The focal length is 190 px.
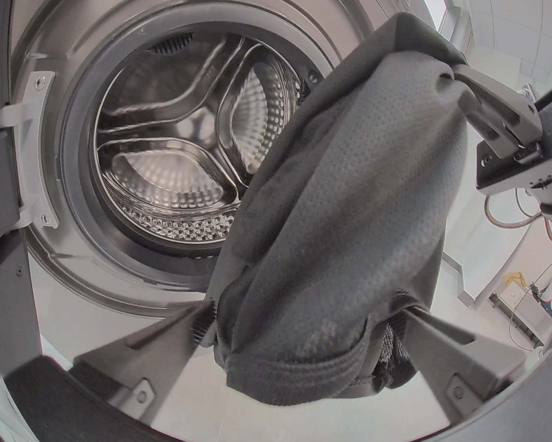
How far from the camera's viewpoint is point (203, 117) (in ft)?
1.193

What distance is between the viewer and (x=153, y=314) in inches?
9.03

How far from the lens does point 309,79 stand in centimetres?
17.4

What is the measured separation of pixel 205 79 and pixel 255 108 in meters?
0.150

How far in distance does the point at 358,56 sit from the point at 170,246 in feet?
0.979

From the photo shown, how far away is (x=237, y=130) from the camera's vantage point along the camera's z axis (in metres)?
0.428

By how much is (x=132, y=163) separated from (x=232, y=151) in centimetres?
24.5

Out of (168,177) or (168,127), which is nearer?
(168,127)

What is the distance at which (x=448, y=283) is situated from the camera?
1296 millimetres

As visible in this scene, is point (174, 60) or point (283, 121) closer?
point (174, 60)

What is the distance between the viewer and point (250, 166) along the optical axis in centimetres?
52.0

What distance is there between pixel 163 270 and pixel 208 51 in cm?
42.7

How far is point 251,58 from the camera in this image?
1.104ft

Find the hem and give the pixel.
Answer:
(295, 382)

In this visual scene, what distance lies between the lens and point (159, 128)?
0.336 meters

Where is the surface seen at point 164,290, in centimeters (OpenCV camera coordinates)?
(-15.0, 9.4, 22.4)

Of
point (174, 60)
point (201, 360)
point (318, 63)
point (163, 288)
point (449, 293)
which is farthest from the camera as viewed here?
point (449, 293)

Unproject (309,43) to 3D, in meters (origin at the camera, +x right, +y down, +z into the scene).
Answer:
(0.027, -0.161, 0.123)
